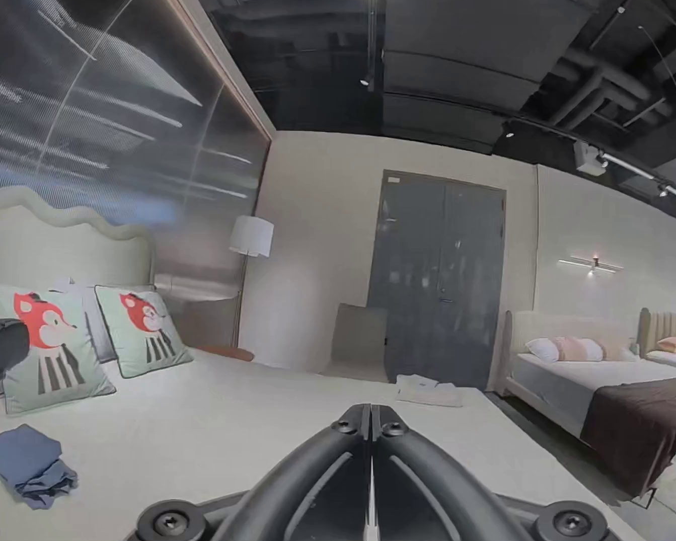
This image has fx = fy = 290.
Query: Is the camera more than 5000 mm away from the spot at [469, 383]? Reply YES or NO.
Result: NO
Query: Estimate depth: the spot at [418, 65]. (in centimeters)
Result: Depth: 188.7 cm.
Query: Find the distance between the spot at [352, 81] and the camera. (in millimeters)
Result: The depth is 3223 mm.
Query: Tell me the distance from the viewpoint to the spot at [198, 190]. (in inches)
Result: I'd estimate 83.6 in.
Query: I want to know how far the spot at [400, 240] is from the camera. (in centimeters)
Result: It's roughly 297.1 cm from the lens.
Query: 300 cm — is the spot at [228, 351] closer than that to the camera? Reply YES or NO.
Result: YES
